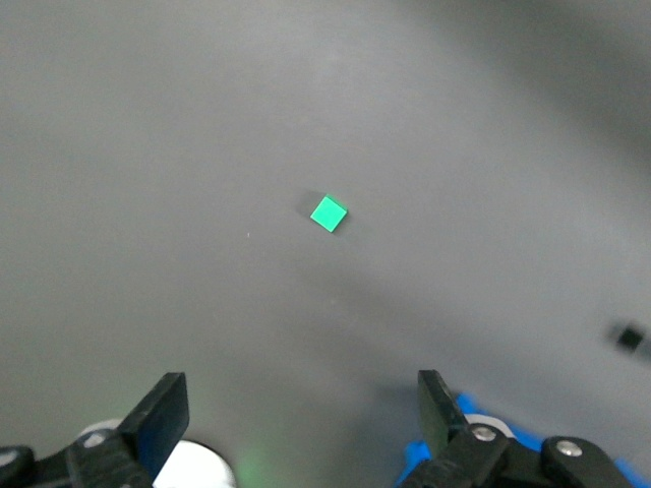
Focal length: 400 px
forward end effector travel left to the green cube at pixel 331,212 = 0.37 m
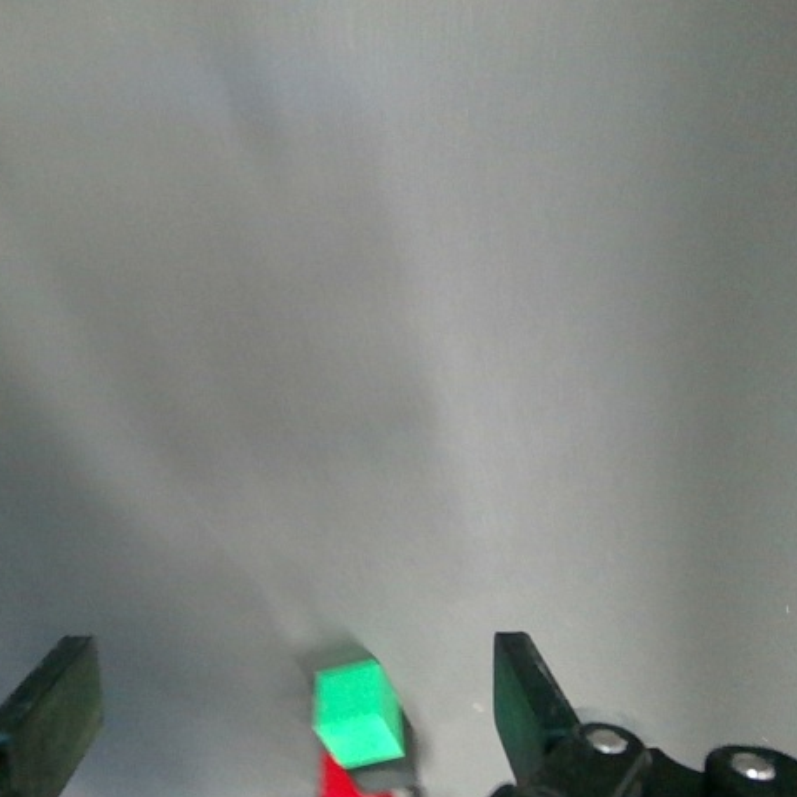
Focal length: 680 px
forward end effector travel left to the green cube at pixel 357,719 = 0.16 m
